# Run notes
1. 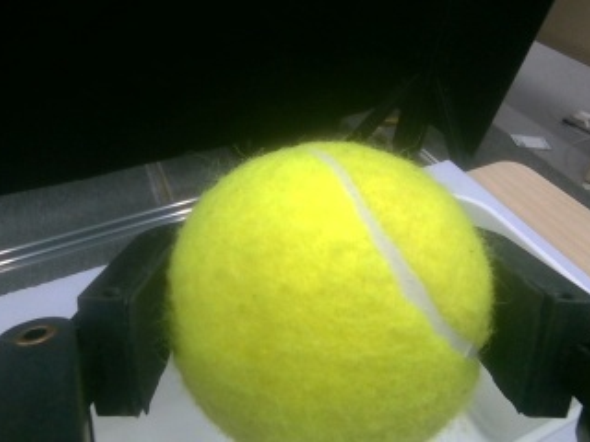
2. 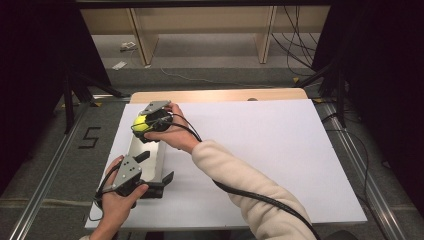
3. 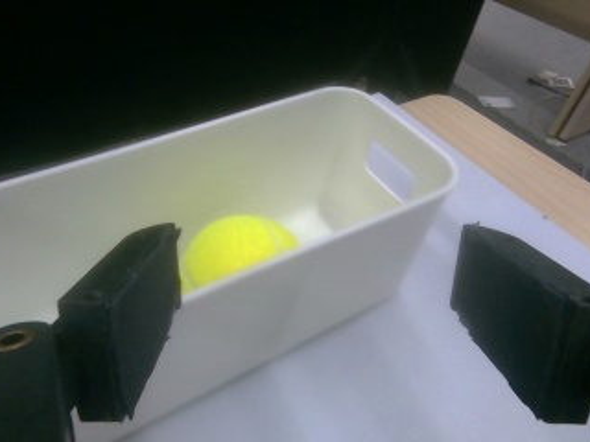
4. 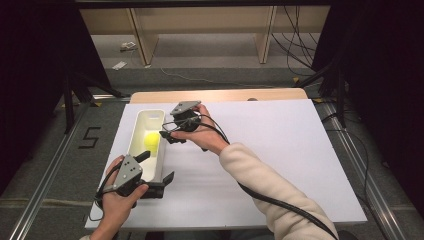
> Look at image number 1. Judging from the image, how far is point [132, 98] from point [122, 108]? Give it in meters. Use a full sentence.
The distance of point [132, 98] from point [122, 108] is about 0.03 m.
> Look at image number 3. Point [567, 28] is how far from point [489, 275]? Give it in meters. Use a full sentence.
The real-world distance between point [489, 275] and point [567, 28] is approximately 1.69 m.
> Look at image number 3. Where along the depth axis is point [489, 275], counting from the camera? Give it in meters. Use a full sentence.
The z-distance from the camera to point [489, 275] is 0.09 m.
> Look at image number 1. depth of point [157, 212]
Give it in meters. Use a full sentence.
The depth at point [157, 212] is 1.21 m.
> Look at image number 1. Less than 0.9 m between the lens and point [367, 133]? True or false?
False.
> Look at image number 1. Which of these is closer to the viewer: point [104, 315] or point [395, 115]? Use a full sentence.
From the camera's viewpoint, the closer of point [104, 315] and point [395, 115] is point [104, 315].
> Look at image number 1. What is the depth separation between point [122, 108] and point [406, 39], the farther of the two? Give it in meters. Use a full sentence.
From the viewpoint, point [406, 39] is farther than point [122, 108] by approximately 0.19 m.
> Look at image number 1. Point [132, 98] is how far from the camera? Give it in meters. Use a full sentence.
Looking through the camera, point [132, 98] is about 1.00 m away.
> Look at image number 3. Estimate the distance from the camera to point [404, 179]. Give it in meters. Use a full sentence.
The depth at point [404, 179] is 0.33 m.
